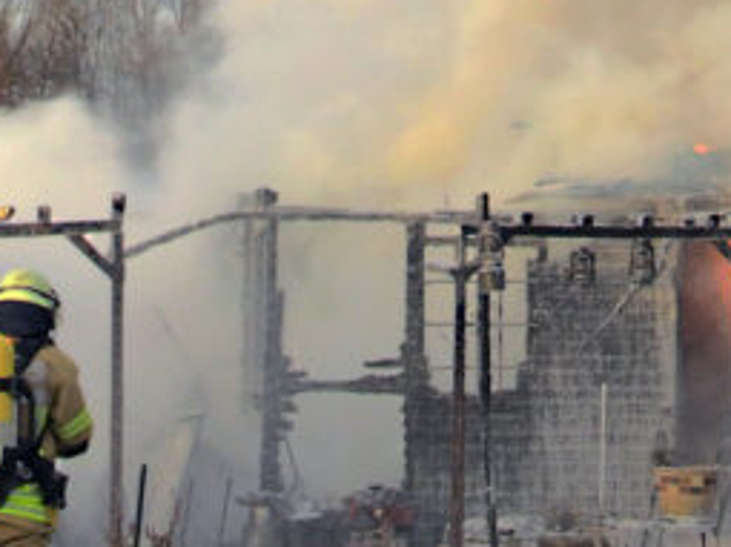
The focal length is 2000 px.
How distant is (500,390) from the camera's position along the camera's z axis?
1847cm

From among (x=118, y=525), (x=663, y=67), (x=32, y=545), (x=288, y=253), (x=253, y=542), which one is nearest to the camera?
(x=32, y=545)

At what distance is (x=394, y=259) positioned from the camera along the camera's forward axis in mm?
22078

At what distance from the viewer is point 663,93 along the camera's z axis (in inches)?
1045

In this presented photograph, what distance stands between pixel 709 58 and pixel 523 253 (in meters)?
6.53

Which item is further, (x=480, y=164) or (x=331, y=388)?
(x=480, y=164)

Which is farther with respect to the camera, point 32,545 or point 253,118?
point 253,118

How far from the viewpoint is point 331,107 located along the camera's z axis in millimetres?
25625

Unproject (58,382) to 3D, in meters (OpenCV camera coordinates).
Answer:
(-1.31, 0.47, 8.57)

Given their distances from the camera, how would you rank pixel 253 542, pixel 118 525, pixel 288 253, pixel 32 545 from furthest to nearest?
pixel 288 253 > pixel 253 542 > pixel 118 525 > pixel 32 545

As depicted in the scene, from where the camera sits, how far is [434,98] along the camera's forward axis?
1038 inches

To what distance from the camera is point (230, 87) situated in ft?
91.3

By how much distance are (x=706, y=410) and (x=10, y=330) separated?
12428 mm

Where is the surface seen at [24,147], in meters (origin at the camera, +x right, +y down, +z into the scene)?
(-3.60, -1.33, 21.09)

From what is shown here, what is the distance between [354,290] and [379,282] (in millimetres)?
301

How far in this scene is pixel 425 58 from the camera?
94.0 ft

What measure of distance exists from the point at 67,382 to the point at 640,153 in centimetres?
1548

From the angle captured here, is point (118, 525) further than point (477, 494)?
No

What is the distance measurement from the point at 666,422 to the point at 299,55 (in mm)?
11102

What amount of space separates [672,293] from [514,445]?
2514 mm

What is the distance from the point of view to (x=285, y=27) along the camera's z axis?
30568mm

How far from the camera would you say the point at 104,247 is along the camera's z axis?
19016 millimetres

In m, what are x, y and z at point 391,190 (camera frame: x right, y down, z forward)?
(0.29, -0.92, 22.16)
